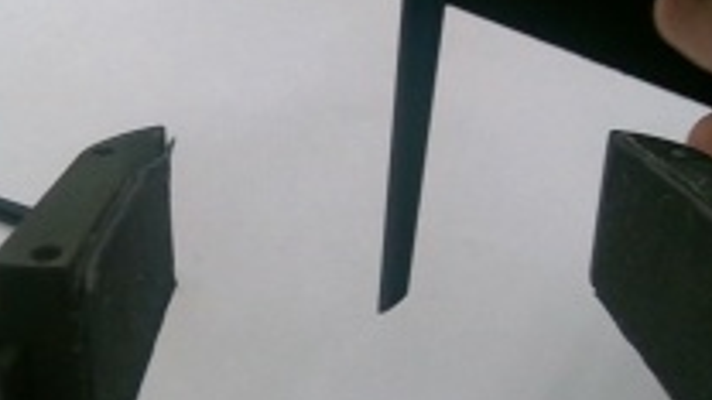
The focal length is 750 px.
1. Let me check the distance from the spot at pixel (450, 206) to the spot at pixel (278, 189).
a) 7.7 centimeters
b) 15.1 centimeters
a
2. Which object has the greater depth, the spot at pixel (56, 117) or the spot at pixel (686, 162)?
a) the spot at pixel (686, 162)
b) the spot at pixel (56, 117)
b
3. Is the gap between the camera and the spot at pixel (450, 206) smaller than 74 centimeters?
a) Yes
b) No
a
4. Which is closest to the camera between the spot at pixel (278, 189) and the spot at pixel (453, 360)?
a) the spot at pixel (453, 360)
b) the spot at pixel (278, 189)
a
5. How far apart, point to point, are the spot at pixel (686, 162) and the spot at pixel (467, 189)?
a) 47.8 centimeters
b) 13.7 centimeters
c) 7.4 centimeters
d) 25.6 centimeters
d
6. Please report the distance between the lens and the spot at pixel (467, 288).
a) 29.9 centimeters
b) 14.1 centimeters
a
